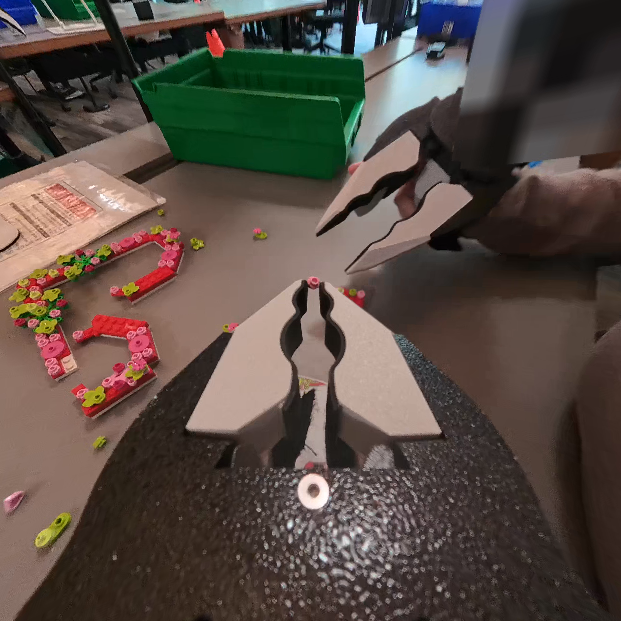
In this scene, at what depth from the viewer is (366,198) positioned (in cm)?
20.1

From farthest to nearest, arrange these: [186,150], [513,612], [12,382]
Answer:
[186,150], [12,382], [513,612]

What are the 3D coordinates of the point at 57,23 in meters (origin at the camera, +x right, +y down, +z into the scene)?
(-1.177, -1.337, 1.214)

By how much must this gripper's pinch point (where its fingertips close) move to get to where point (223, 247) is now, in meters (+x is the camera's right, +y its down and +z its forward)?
(-0.102, -0.058, 0.153)

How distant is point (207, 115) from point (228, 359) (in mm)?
405

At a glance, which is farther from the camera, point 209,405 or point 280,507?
point 209,405

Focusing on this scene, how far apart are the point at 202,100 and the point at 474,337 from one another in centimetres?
42.8

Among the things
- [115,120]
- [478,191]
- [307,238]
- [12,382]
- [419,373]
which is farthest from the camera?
[115,120]

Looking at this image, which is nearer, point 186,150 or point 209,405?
point 209,405

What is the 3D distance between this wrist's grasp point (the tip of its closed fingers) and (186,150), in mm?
400

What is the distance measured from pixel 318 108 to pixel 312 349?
11.41 inches

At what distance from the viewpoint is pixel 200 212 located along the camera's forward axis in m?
0.347

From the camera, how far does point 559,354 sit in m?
0.224

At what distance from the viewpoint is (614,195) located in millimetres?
219

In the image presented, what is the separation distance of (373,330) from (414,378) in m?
0.025

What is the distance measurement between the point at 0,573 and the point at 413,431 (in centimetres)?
24.4

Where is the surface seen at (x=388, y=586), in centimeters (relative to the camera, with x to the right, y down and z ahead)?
(1.2, 4.1, 3.9)

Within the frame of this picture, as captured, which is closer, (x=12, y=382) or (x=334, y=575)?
(x=334, y=575)

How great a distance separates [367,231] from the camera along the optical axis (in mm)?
324

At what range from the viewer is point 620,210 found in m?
0.221

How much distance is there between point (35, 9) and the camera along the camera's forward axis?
1.227 m

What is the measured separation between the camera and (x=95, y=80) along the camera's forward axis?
308.6 centimetres

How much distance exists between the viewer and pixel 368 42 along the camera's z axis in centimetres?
408.7

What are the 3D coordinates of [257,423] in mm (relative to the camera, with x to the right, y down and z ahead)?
(-13, 29, 66)

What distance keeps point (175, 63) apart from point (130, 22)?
1521 mm

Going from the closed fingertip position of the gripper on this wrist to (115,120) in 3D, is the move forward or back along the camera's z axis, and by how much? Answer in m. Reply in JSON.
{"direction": "forward", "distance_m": 2.429}

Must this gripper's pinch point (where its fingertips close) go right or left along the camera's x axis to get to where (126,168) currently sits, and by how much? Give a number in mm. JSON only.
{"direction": "left", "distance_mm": 294}
